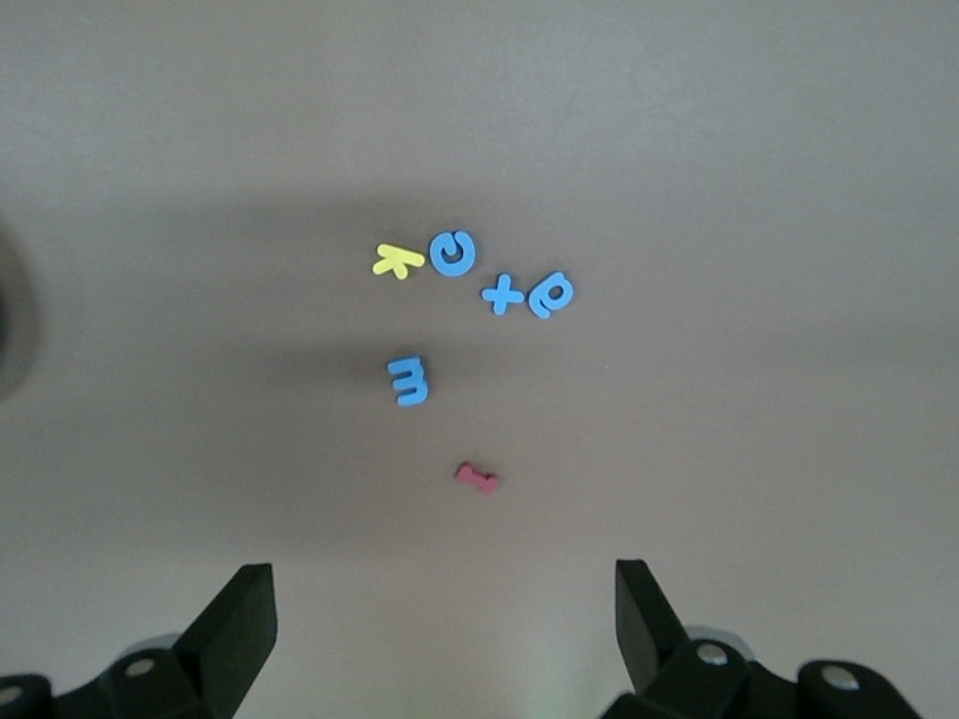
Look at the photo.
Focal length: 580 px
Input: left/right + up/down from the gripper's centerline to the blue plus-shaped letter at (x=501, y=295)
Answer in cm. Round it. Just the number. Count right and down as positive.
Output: [3, -8]
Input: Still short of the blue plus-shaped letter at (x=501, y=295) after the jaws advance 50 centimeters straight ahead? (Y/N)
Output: N
